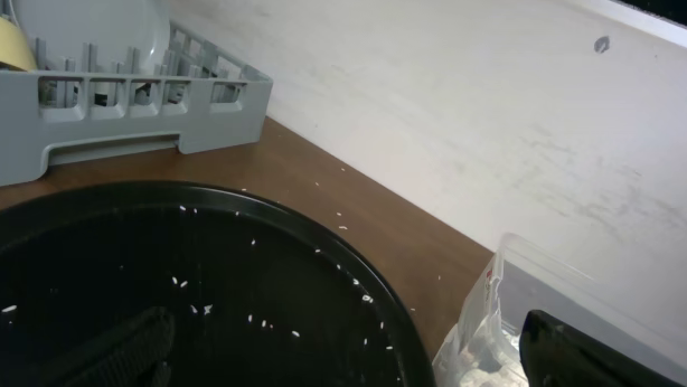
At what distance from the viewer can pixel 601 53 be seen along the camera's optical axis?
47.5cm

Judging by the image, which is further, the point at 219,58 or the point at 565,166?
the point at 219,58

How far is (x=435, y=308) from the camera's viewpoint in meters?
0.418

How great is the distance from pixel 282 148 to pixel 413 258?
0.294 metres

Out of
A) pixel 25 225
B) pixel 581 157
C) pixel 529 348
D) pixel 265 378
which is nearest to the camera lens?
pixel 529 348

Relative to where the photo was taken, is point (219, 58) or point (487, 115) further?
point (219, 58)

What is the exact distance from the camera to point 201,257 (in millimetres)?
337

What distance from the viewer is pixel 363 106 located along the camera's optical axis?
2.090ft

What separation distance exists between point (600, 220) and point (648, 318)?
0.165 metres

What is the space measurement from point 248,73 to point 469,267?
1.504 ft

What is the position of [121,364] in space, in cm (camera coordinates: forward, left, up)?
(7.4, 4.5, -3.5)

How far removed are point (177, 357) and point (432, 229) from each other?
0.428m

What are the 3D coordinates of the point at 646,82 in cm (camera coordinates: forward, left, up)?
(46.4, -39.3, 14.5)

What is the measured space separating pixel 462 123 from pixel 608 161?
20.7 centimetres

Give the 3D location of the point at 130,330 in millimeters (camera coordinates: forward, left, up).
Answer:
(77, 46, -29)

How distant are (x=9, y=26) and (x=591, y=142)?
68.7cm

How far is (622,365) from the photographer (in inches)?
2.51

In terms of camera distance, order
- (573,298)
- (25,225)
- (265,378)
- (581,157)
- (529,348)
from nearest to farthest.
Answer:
(529,348)
(265,378)
(25,225)
(581,157)
(573,298)

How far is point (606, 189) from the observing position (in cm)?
51.4

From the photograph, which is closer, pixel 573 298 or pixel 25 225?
pixel 25 225

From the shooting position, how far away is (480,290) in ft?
1.143

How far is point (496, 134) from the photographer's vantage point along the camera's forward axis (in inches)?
21.95

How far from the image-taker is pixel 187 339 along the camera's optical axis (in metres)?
0.266
